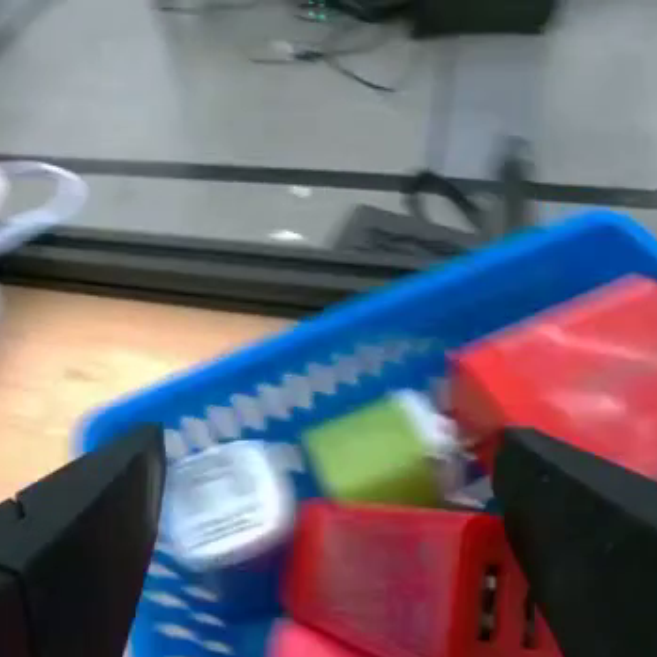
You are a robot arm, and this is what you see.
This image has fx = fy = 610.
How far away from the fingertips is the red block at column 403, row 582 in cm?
approximately 2.8 centimeters
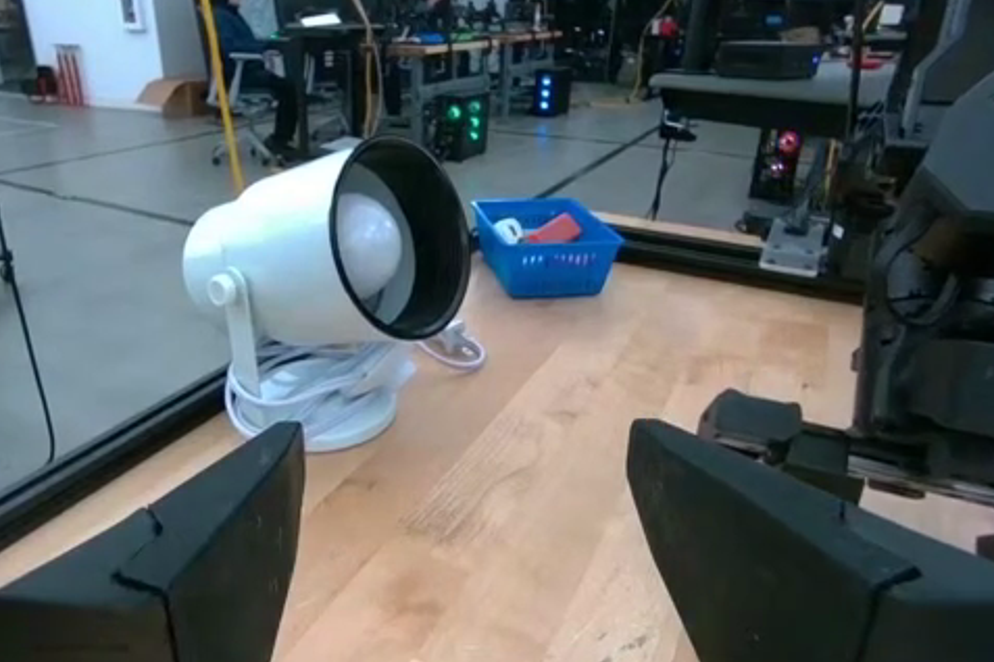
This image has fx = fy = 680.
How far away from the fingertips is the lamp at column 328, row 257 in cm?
approximately 22.1 centimeters
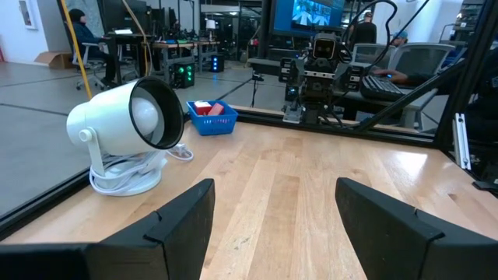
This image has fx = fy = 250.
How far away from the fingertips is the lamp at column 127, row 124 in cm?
approximately 28.0 centimeters
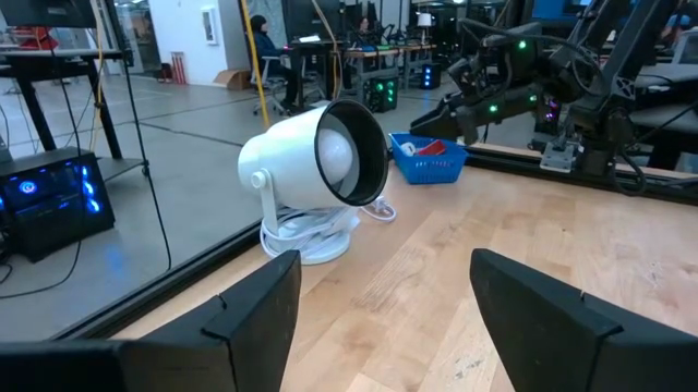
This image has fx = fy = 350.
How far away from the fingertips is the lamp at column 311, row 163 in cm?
approximately 22.3 centimeters
